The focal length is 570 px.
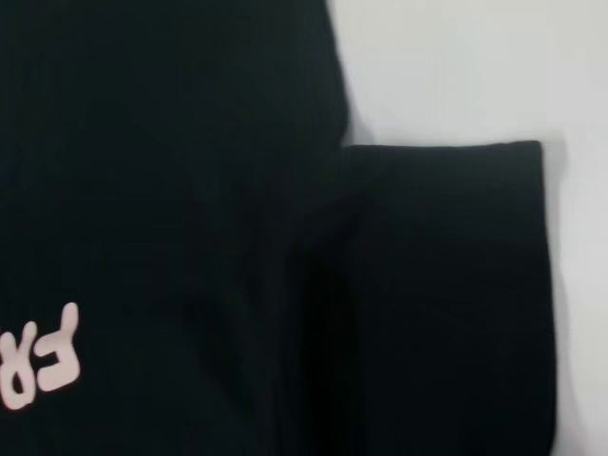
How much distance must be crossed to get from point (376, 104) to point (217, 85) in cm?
10.0

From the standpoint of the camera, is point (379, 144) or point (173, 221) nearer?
point (379, 144)

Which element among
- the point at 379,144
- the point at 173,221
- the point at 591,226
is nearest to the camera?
the point at 591,226

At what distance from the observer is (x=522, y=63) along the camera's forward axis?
231 millimetres

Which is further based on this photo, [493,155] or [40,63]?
[40,63]

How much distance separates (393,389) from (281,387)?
50mm

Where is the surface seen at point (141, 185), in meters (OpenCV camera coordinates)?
(-0.095, -0.025, 0.326)

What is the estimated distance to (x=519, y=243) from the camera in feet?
0.693

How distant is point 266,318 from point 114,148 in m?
0.159

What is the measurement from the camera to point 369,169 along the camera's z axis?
250 millimetres

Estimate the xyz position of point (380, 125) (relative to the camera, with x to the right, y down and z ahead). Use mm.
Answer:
(31, -46, 256)

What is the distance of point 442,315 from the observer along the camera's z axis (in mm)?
218

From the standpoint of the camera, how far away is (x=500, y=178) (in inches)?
8.68

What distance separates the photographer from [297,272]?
255mm

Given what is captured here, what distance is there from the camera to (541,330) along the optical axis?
20.1cm

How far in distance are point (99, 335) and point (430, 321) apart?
7.27 inches

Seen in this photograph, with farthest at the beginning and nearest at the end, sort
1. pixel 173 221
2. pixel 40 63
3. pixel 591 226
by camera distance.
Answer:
1. pixel 40 63
2. pixel 173 221
3. pixel 591 226

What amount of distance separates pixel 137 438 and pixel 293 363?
95 mm

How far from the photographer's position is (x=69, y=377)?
315 mm

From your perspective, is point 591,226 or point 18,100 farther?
point 18,100

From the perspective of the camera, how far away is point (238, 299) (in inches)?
10.58

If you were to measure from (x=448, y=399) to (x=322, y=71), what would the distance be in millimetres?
162

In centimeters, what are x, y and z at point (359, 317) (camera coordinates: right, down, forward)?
(2.0, 3.6, 23.5)
